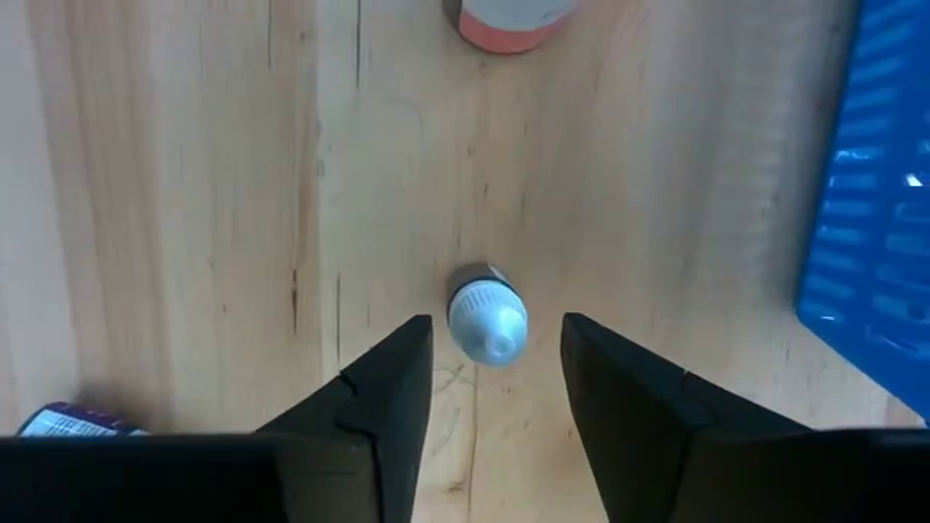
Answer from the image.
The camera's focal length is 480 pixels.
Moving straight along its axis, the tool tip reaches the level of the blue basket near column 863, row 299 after 0.8 cm.
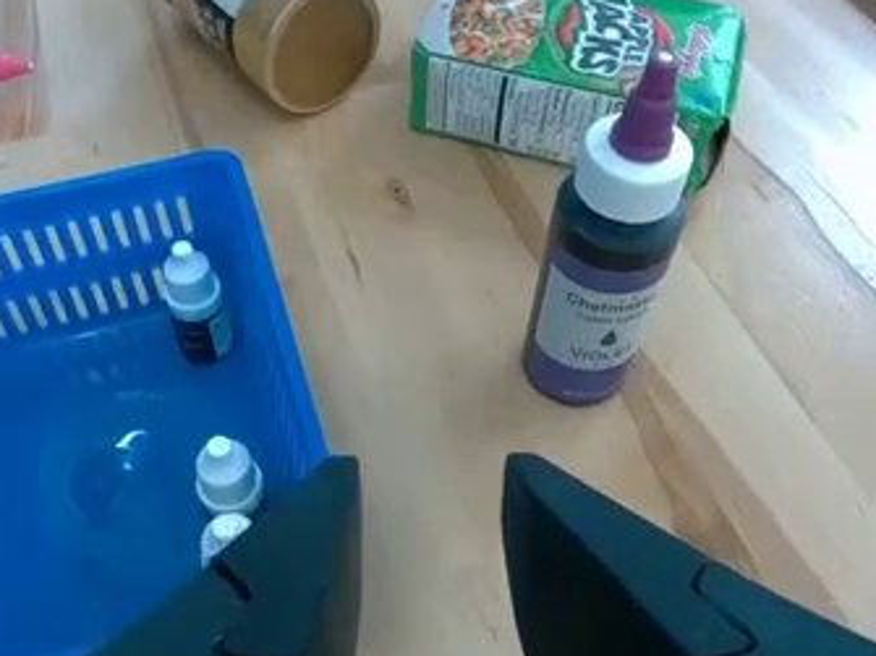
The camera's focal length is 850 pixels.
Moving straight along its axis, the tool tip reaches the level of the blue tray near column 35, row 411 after 15.9 cm.
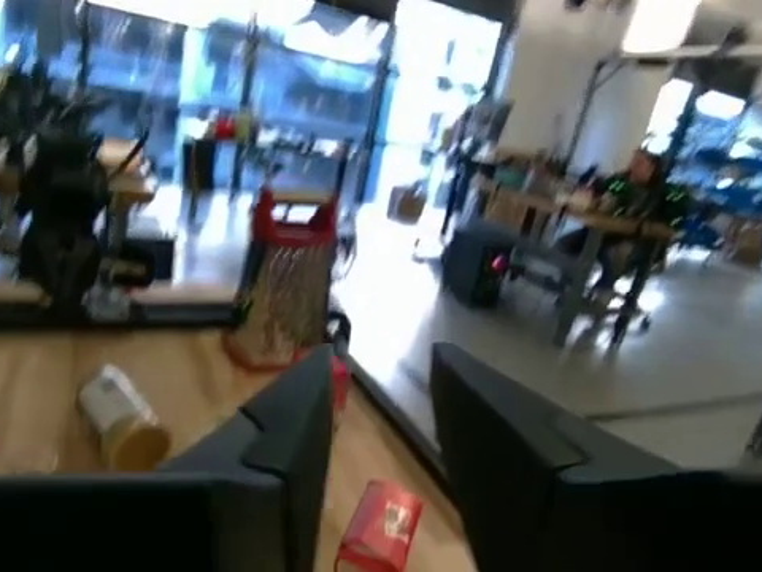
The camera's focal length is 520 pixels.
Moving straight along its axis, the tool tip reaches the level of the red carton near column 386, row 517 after 15.0 cm.
